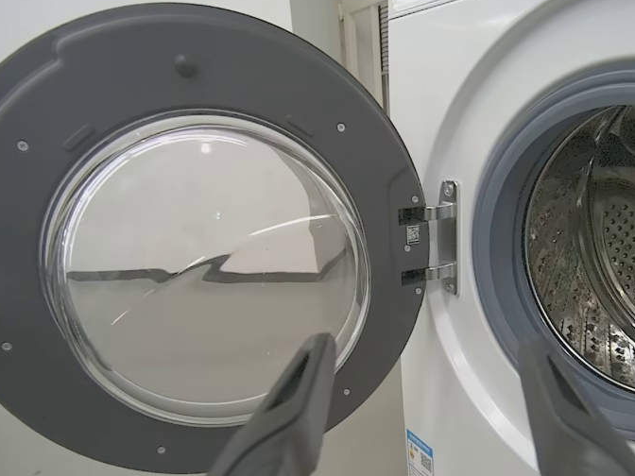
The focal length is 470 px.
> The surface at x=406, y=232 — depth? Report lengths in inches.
20.6 inches
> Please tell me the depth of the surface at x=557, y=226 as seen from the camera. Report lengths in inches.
26.6 inches
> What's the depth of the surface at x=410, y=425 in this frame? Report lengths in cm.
68.5 centimetres
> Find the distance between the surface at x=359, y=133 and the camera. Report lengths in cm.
47.8 centimetres
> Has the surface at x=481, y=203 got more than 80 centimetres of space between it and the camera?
nope
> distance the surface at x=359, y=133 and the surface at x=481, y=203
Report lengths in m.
0.152 metres
